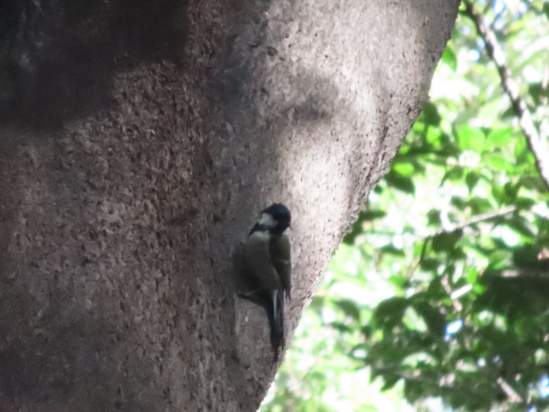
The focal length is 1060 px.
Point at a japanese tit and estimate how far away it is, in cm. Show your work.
Pixel: (271, 268)
Edge pixels: (269, 206), (275, 360)
Apparent span = √((275 − 269)² + (360 − 206)²) = 154 px
Real span ≈ 13.0 cm
Depth = focal length × real span / apparent span = 1060 × 13.0 / 154 = 89.5 cm
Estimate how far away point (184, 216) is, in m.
0.873
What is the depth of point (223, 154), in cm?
90.6
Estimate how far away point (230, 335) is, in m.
0.867
